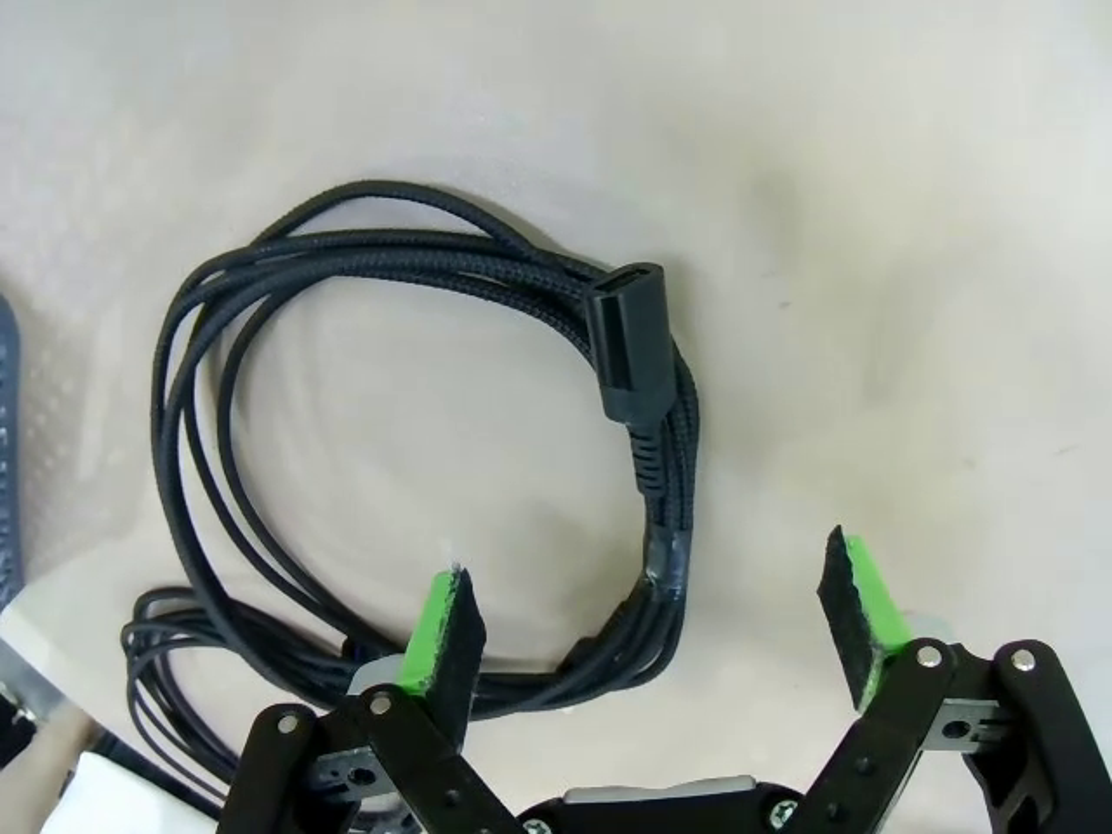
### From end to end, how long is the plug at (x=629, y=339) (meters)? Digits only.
0.034

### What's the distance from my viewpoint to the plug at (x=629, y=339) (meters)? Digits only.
0.121

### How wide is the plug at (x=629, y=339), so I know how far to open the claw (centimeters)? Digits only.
1.6

